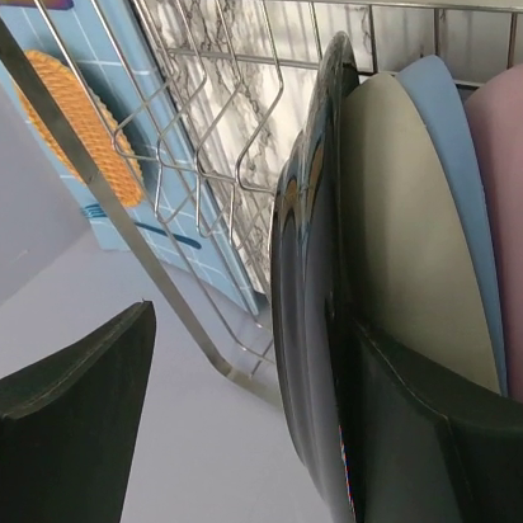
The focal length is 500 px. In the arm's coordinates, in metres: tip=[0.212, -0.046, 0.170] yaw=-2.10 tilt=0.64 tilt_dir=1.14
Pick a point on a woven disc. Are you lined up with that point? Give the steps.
Woven disc: at (57, 78)
Spot straight below the gripper: (464, 58)
Gap right in the picture: about -0.340 m
Gap up in the picture: about -0.138 m
Picture right, in the arm's axes = (cos(yaw), sin(yaw)) = (cos(-2.10), sin(-2.10)) = (-0.505, -0.863)
Picture up, in the arm's axes = (-sin(yaw), cos(yaw)) = (0.863, -0.505)
Move = gap right * picture right + gap up * picture up = -0.340 * (-0.505, -0.863) + (-0.138) * (0.863, -0.505) = (0.053, 0.363) m
Goal = tip + move = (0.212, -0.046) + (0.053, 0.363) = (0.265, 0.317) m
Length of the move = sqrt(0.053^2 + 0.363^2) = 0.367 m
Lined up (within 0.02 m)? 0.367 >= 0.02, so no
